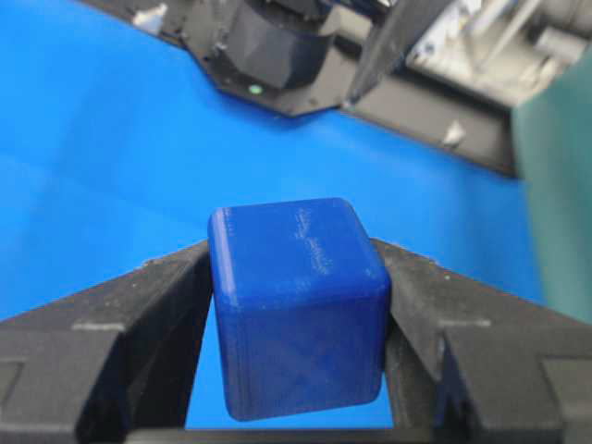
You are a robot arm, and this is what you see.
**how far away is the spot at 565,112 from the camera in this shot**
Along the camera's viewing axis, the spot at 565,112 is 763 millimeters out.

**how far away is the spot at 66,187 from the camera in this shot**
Along the camera's viewing axis, the spot at 66,187 is 519 millimeters out.

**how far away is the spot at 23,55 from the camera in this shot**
Along the camera's viewing axis, the spot at 23,55 is 580 millimeters out.

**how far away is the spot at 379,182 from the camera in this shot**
Along the camera's viewing axis, the spot at 379,182 is 671 millimeters out.

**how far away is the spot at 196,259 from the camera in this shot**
Along the camera's viewing axis, the spot at 196,259 is 138 millimeters out.

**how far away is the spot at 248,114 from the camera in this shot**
Along the camera's viewing axis, the spot at 248,114 is 659 millimeters out.

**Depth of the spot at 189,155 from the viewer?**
The spot at 189,155 is at a depth of 594 millimeters.

